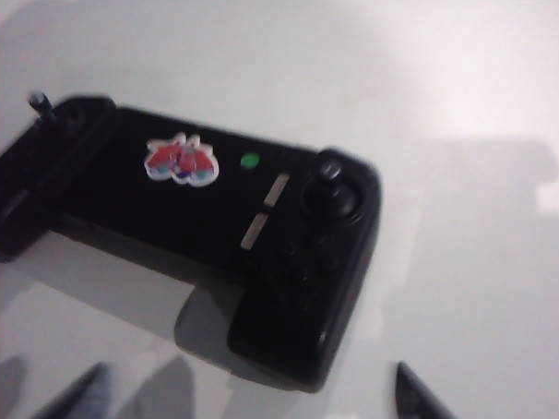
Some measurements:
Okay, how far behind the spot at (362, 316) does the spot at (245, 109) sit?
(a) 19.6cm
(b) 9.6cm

b

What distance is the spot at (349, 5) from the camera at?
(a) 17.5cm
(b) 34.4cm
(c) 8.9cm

b

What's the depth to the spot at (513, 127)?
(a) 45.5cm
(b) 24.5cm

b

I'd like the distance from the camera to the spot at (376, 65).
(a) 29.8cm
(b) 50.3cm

a

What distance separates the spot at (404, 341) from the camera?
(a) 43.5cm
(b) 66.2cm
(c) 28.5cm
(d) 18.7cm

d

